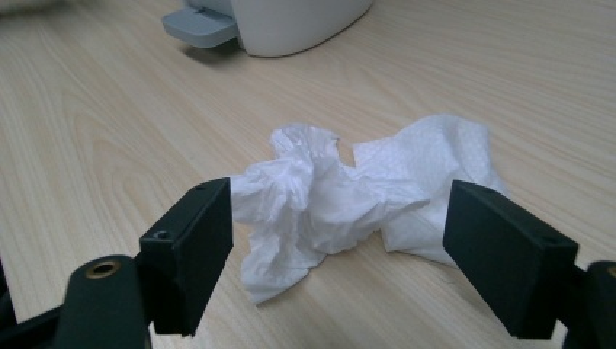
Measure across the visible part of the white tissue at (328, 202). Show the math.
Actual size ~ 12.6 cm
Edges: (238, 221), (492, 168)
Size in the image = sqrt((492 - 238)**2 + (221 - 168)**2) = 259 px
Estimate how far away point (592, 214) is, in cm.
15.7
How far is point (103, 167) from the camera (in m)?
0.203
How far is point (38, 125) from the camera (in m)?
0.236
